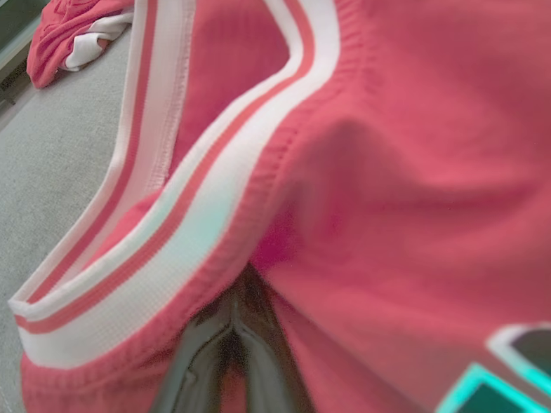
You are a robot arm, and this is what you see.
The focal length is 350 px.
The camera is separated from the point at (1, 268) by 0.204 m.
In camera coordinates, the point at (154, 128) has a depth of 0.126 m.
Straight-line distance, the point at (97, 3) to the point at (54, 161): 0.168 m.
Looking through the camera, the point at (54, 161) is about 0.246 m away.
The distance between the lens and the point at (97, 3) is 0.317 m.
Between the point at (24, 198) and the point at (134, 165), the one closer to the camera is the point at (134, 165).
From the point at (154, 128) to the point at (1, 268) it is 0.172 m.
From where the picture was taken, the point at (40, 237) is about 0.201 m away.
